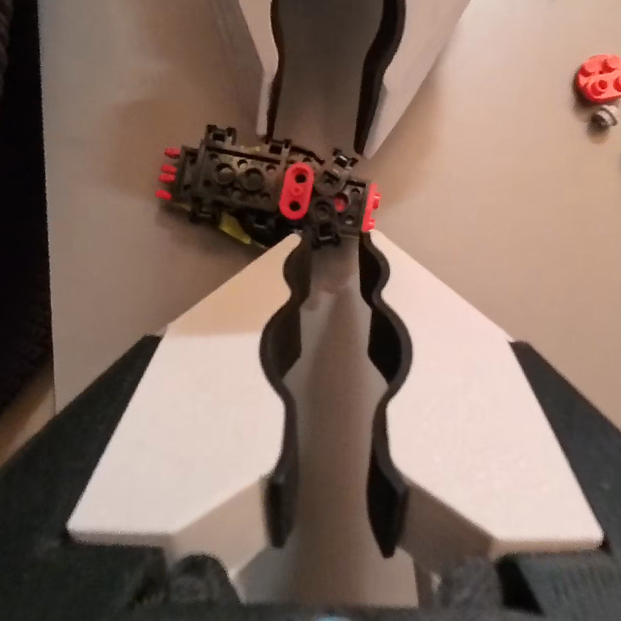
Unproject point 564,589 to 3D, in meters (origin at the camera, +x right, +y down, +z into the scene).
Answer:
(0.028, 0.030, 0.059)

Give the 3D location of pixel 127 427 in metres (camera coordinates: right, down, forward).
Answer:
(-0.026, 0.016, 0.080)

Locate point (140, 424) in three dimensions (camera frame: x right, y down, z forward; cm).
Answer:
(-2.4, 1.6, 8.0)

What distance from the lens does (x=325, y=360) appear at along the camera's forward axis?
0.17m

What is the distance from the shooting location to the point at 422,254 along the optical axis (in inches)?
6.68

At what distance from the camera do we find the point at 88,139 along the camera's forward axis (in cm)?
16.8

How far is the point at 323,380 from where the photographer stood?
0.552ft

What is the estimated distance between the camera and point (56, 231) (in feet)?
0.55

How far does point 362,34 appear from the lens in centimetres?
17.0

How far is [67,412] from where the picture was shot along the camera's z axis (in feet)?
0.27

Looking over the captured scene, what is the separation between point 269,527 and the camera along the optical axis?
0.246 feet

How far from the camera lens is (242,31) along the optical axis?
0.415 feet
